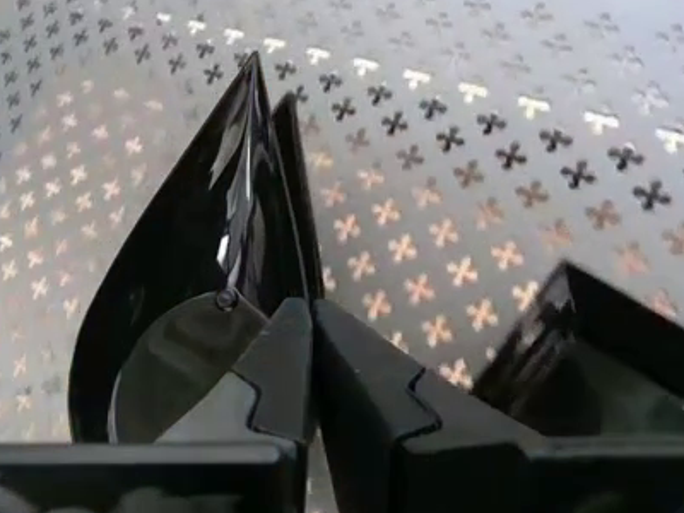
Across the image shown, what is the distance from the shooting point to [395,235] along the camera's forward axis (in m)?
0.150

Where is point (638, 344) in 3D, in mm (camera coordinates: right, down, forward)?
(62, 18, 127)

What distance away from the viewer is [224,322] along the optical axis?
12.6cm

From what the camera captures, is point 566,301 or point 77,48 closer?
point 566,301

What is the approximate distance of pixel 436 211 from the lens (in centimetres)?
14.8

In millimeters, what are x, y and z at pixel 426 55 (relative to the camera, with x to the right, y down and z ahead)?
(24, -57, 160)

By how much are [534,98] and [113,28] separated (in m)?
0.146

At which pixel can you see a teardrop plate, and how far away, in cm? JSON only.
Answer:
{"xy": [185, 293], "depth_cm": 13.0}

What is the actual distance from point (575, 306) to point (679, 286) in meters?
0.021

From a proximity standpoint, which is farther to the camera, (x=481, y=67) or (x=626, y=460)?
(x=481, y=67)

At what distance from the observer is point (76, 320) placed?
6.54 inches

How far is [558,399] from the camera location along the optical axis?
5.11 inches

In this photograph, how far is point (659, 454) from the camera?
0.038 m

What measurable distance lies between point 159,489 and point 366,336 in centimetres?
5.9

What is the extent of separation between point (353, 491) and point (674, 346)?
3.11 inches

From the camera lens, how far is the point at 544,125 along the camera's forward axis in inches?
5.79

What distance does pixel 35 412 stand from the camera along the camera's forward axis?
0.530 feet

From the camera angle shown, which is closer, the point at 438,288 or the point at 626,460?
the point at 626,460

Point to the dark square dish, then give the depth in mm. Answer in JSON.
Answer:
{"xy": [630, 377], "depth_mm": 128}
